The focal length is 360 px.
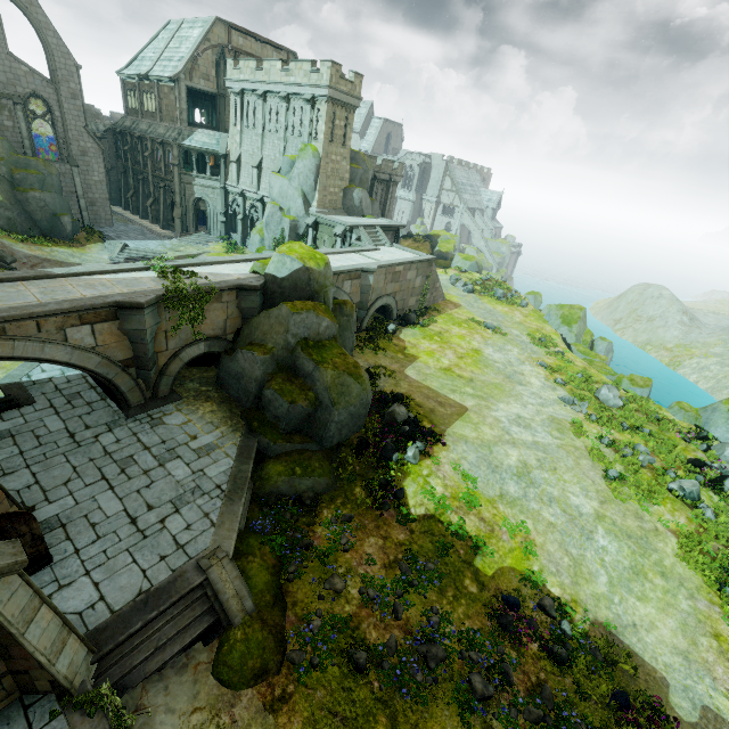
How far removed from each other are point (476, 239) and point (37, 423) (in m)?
68.4

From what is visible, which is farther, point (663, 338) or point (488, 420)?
point (663, 338)

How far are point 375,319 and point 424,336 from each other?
410 cm

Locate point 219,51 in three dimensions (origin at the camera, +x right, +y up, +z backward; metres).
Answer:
(-14.77, 31.79, -37.06)

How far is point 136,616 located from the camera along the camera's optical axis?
917 centimetres

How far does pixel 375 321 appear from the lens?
28266 mm

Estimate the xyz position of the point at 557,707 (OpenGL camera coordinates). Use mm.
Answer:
(5210, -9267, -9836)

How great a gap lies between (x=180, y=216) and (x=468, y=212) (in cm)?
4968

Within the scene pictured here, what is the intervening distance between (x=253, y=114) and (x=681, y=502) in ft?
141

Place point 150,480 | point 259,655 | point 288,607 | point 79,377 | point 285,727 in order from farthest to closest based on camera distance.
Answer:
point 79,377
point 150,480
point 288,607
point 259,655
point 285,727

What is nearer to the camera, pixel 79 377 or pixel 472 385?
pixel 79 377

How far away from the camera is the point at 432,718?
933 centimetres

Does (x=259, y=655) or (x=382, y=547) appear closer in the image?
(x=259, y=655)

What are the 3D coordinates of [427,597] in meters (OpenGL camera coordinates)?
(2.08, -7.65, -11.97)

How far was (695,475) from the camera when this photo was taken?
1780 centimetres

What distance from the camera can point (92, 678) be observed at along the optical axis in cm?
829

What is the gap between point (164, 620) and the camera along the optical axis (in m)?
9.50

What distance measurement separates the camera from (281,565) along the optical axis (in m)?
11.9

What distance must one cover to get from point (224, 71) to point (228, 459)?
42872mm

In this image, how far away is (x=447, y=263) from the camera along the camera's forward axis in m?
48.2

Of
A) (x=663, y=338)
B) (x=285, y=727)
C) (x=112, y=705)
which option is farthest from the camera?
(x=663, y=338)

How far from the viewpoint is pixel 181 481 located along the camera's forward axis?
510 inches

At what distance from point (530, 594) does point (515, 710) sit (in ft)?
12.1
